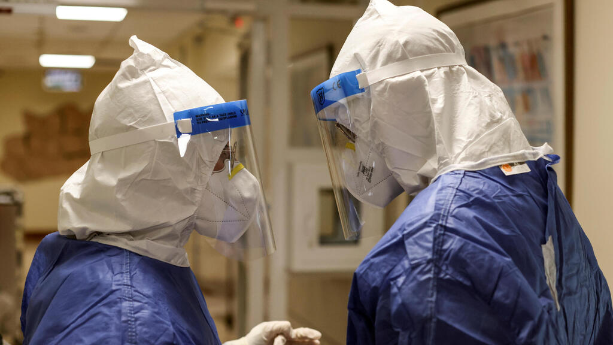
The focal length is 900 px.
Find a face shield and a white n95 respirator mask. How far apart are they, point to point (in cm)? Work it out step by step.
Face shield: at (353, 139), depth ≈ 130.5 cm
White n95 respirator mask: at (228, 203), depth ≈ 134.4 cm
Difference across the image ≈ 20.9 cm
Depth difference = 134.4 - 130.5 = 3.9 cm
Straight-line distance = sqrt(difference across the image^2 + depth difference^2) = sqrt(20.9^2 + 3.9^2) = 21.3 cm
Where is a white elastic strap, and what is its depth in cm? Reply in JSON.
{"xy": [409, 67], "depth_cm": 121.5}
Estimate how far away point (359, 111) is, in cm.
126.0
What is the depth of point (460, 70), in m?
1.231
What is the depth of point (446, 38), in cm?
124.3
